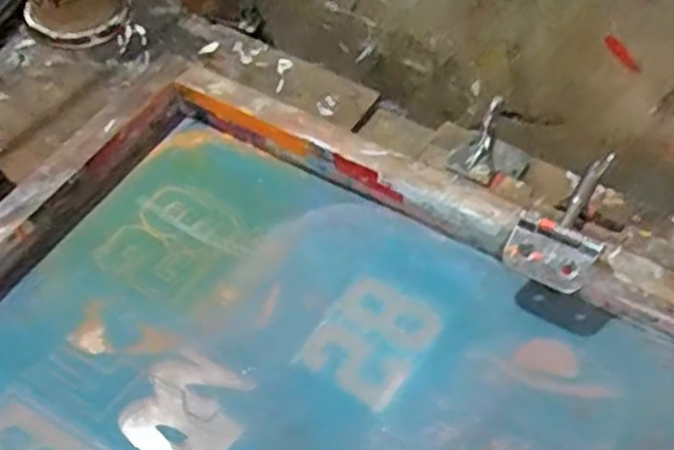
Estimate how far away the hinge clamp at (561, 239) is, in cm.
52.6
